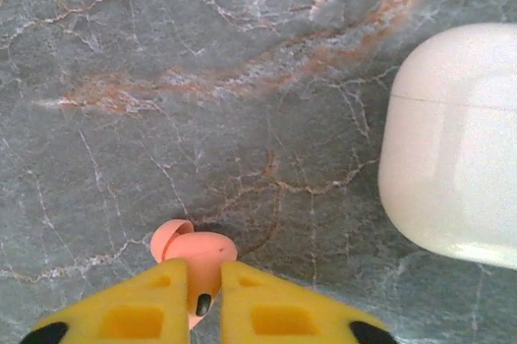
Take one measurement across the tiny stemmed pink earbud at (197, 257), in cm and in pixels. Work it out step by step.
Real span ≈ 2.1 cm
Edges: (177, 219), (217, 295)
Apparent span = √((217 - 177)² + (295 - 219)²) = 86 px
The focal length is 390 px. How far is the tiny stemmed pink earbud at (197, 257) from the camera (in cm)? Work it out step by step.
Distance = focal length × real span / apparent span = 390 × 2.1 / 86 = 9.5 cm
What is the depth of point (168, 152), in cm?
10.3
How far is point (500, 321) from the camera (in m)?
0.09
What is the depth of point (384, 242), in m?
0.09
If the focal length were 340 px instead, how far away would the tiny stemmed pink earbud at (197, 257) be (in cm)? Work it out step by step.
Distance = focal length × real span / apparent span = 340 × 2.1 / 86 = 8.3 cm
